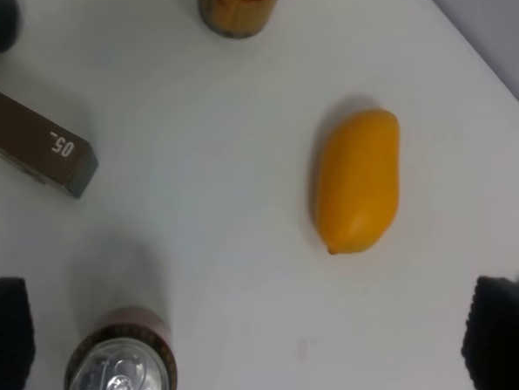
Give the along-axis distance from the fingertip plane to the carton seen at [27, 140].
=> approx. 24.0cm
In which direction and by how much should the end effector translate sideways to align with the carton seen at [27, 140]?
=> 13.7cm to the left
